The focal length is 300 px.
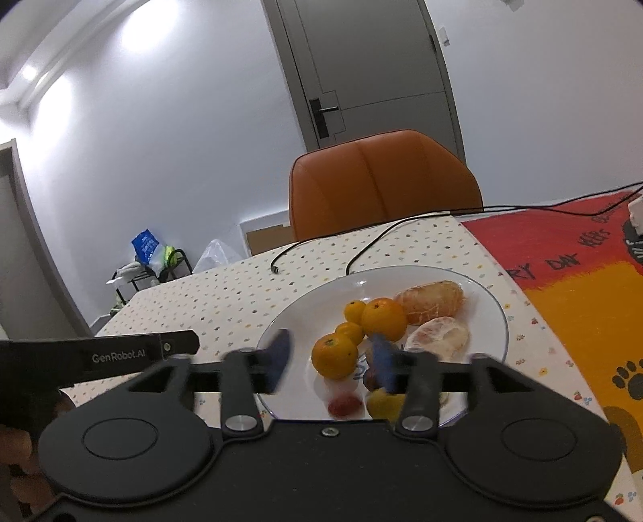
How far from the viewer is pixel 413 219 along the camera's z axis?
1.668ft

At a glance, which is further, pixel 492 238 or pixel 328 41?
pixel 328 41

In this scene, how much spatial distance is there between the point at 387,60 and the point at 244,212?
1243mm

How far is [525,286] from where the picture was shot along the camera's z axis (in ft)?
0.927

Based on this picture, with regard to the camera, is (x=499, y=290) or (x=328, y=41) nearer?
(x=499, y=290)

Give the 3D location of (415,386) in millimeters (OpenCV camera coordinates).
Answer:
(23, 33, 74)

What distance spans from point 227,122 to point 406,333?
1708 millimetres

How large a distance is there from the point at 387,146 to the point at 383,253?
0.392 metres

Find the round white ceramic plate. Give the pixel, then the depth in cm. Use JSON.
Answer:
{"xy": [488, 305], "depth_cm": 22.2}

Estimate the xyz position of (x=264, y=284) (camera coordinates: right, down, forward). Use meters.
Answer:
(-0.101, 0.030, 0.455)

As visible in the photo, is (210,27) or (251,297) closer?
(251,297)

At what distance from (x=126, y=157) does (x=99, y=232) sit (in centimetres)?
69.6

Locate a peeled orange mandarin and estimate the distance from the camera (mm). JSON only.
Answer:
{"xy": [432, 301], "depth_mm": 253}

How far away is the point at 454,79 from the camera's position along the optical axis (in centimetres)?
131.1

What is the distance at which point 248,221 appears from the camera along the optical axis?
1778 millimetres

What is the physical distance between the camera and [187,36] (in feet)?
4.249

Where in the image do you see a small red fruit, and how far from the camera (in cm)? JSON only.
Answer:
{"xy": [344, 404], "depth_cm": 20.5}

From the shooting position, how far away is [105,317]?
2242 millimetres

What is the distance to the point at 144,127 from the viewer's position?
154.6 centimetres

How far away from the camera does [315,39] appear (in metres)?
1.326
